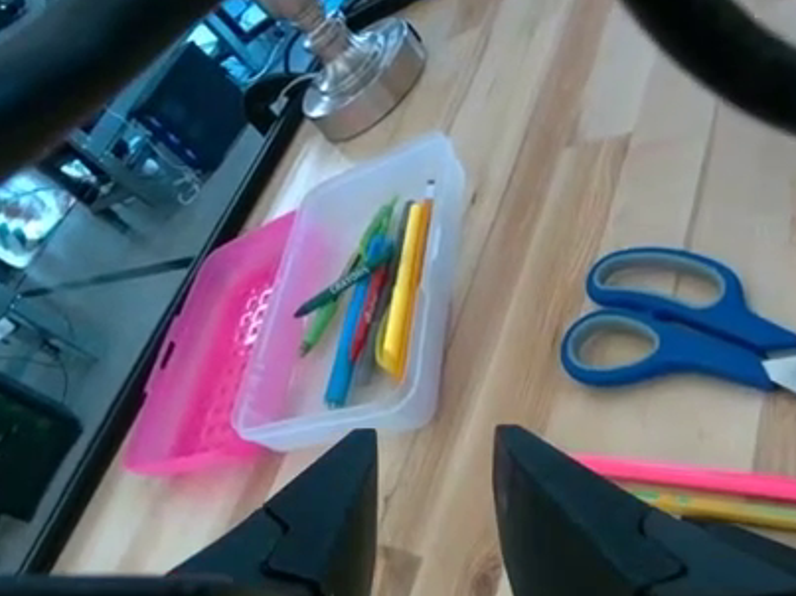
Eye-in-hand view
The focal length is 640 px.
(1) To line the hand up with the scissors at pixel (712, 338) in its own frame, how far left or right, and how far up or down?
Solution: 12.6 cm right, 3.0 cm down
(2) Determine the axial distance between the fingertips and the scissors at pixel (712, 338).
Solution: approx. 15.1 cm
